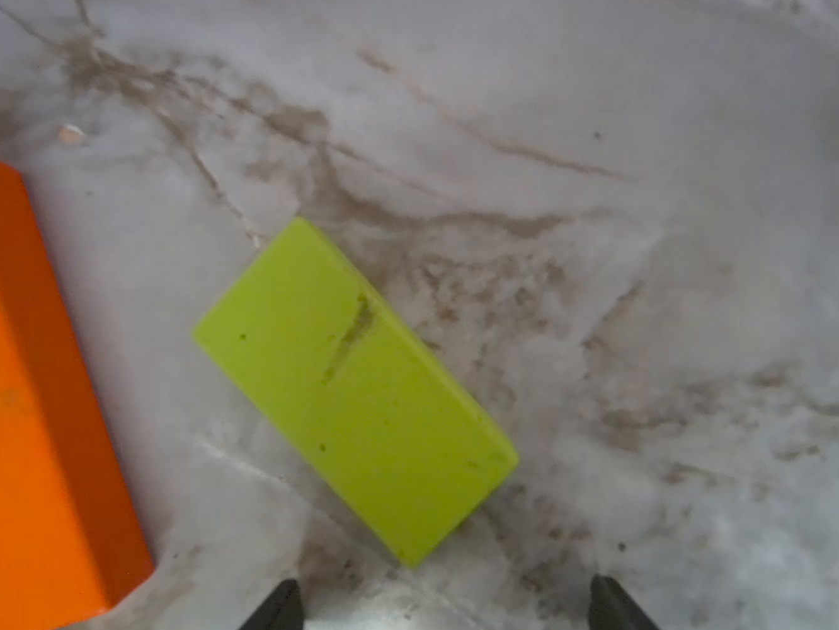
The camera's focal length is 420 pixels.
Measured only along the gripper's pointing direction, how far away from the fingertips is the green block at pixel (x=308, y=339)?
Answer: Looks like 0.9 centimeters.
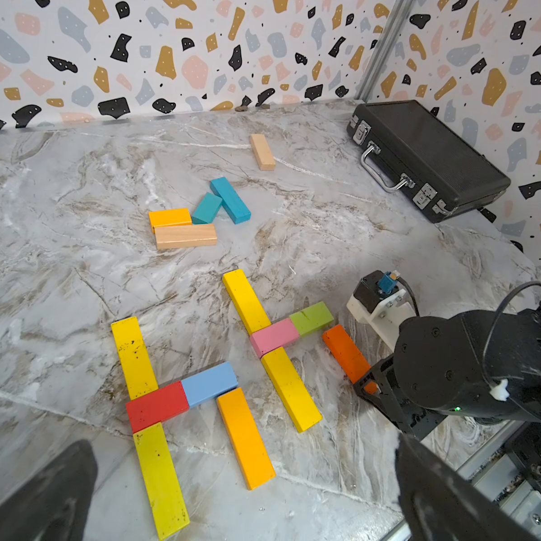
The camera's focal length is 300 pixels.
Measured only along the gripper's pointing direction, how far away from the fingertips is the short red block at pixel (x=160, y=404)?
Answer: Looks like 16.9 centimeters.
